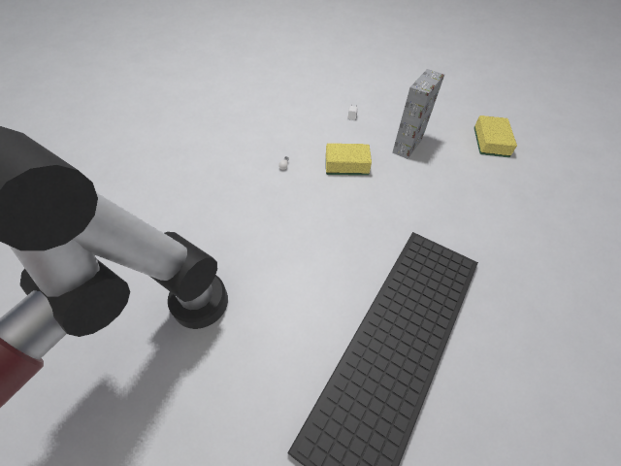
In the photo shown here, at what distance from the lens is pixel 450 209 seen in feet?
2.348

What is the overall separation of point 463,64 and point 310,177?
2.371ft

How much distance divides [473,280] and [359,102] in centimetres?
58.6

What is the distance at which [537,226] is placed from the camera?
2.269ft

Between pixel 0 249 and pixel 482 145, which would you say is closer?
pixel 0 249

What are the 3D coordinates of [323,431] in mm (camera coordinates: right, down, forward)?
(18, 269, 455)

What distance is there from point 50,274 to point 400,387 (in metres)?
0.449

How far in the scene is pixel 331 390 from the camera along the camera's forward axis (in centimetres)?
48.3

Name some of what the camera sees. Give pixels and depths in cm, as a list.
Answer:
- sponge (347, 159): 74.4 cm
- keyboard (388, 362): 51.0 cm
- box (417, 112): 71.1 cm

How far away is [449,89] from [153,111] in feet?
2.779

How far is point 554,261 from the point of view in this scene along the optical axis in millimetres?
641

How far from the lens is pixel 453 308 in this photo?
56.2 centimetres

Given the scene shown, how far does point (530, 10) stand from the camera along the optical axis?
1362mm

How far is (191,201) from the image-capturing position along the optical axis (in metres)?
0.716

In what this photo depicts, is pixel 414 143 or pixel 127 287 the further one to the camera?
pixel 414 143

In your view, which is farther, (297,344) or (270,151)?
(270,151)

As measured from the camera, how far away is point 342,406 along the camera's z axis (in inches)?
18.54

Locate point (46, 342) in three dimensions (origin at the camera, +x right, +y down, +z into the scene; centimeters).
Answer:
(-26.0, 10.7, 33.0)
